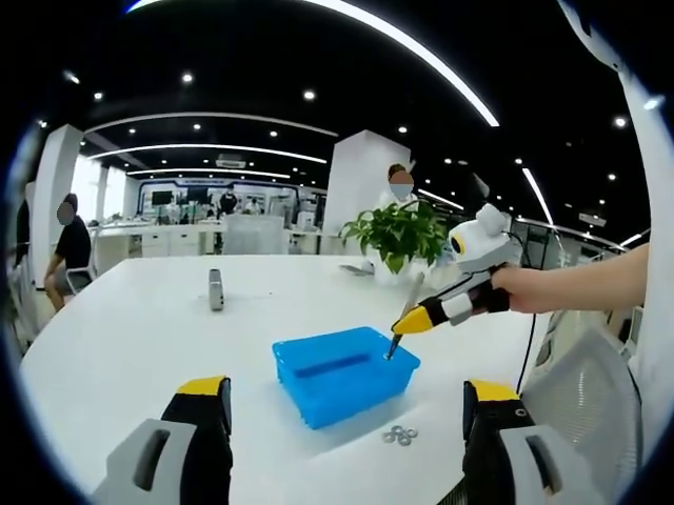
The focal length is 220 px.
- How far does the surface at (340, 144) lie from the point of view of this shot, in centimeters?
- 329.4cm
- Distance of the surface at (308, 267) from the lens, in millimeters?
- 942mm
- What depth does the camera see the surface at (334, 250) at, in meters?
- 3.270m
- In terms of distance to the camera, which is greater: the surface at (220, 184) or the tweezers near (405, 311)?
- the surface at (220, 184)
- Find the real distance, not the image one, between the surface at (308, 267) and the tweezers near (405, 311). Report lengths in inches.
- 28.5in
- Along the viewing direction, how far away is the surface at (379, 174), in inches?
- 117.6in
